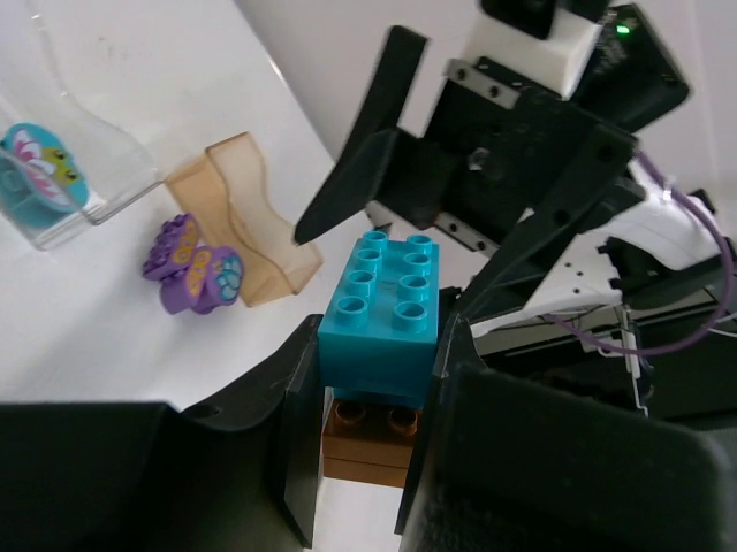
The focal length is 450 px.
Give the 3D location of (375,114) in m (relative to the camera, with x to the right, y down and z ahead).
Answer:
(0.004, -0.087, 0.237)

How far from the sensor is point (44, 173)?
0.967 ft

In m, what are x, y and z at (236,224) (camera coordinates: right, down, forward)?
(-0.135, -0.056, 0.461)

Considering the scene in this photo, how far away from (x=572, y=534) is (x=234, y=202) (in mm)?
487

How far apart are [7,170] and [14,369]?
126mm

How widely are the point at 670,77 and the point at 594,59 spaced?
1.60 inches

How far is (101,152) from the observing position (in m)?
0.378

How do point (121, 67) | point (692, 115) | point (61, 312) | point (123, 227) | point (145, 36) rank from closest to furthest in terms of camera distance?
1. point (61, 312)
2. point (123, 227)
3. point (121, 67)
4. point (145, 36)
5. point (692, 115)

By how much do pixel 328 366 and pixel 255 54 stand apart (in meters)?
0.655

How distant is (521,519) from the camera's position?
0.035 meters

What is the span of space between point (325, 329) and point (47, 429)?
3.28 inches

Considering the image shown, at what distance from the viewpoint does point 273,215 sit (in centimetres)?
49.9

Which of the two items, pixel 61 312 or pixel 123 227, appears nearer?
pixel 61 312

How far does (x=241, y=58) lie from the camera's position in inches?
24.31

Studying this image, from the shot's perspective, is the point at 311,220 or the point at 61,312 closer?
the point at 311,220

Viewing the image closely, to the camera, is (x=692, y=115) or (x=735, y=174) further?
(x=735, y=174)

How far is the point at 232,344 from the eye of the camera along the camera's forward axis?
0.441m

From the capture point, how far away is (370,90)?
23.9cm

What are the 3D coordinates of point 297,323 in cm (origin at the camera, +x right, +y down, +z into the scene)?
(-8.5, 5.2, 54.2)

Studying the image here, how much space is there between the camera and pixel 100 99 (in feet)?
1.292

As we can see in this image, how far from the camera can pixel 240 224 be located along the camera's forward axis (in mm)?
479

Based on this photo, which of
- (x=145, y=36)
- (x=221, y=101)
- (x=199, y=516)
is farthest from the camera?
(x=221, y=101)

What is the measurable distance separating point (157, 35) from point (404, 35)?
1.266 feet
